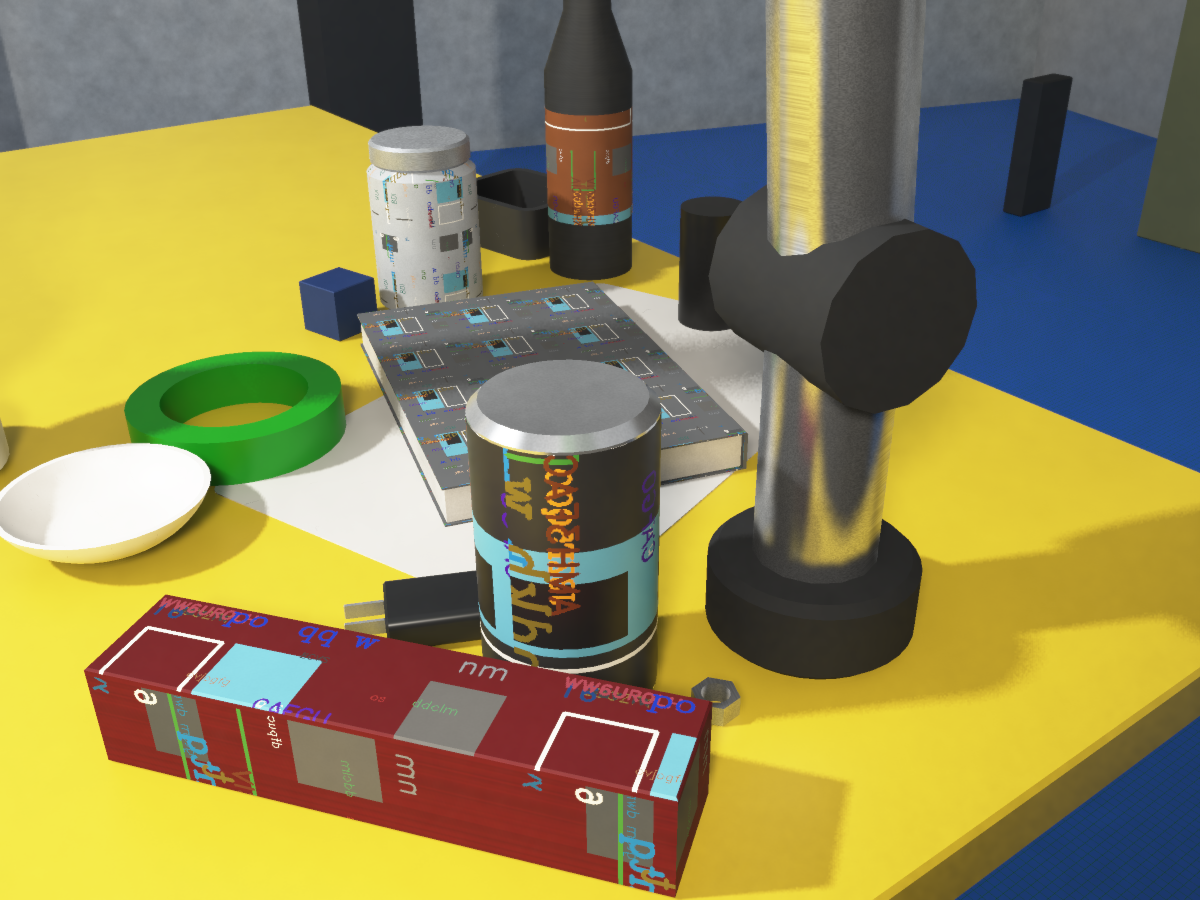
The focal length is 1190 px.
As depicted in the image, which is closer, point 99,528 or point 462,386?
point 99,528

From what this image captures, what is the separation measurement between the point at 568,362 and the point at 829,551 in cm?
12.1

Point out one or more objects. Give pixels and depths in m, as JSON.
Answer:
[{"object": "block", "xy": [337, 302], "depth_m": 0.736}, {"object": "nut", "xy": [721, 695], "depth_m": 0.444}]

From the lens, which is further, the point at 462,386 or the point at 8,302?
the point at 8,302

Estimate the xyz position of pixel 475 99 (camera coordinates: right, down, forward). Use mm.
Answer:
(-421, -1184, 4011)

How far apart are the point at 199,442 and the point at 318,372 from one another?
9.0cm

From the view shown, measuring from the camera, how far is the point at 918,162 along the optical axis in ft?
12.823

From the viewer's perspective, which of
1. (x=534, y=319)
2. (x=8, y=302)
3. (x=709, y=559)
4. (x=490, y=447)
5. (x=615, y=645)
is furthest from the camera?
(x=8, y=302)

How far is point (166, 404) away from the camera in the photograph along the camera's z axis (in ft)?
2.070

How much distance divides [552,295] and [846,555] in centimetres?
36.0

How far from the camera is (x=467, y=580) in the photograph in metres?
0.488

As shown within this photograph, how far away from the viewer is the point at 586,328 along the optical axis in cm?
70.8

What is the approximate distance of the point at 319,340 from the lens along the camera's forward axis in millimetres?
750

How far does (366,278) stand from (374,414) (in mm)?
133

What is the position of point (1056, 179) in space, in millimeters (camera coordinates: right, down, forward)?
(1430, -847, 3719)

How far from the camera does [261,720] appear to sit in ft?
1.264

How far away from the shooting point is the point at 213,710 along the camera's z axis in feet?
1.280

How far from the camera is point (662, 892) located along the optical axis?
1.199 ft
